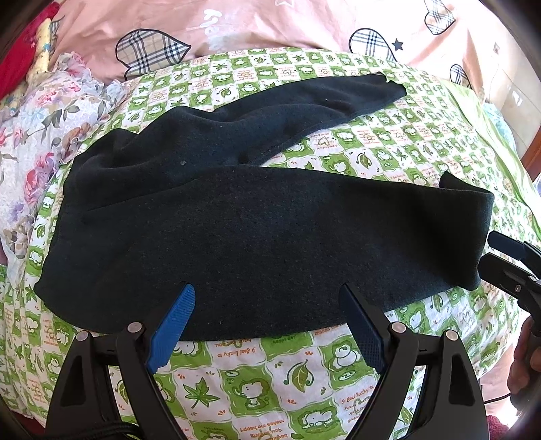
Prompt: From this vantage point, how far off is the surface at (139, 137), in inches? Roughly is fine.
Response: The camera is 7 in from the surface at (139, 137).

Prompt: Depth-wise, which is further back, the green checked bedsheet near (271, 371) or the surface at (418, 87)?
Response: The surface at (418, 87) is more distant.

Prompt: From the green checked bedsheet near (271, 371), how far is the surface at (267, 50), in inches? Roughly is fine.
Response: Straight line: 21 in.

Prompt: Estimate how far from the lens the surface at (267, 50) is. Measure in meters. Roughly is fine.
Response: Close to 0.33 m.

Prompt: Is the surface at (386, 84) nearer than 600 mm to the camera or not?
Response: yes

